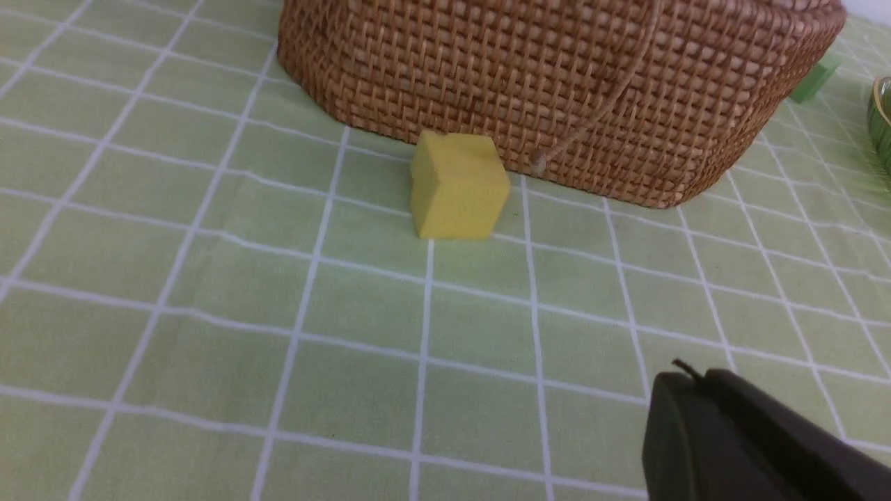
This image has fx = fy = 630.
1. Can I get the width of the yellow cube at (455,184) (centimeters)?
4.5 cm
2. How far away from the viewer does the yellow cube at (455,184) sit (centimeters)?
26.4 cm
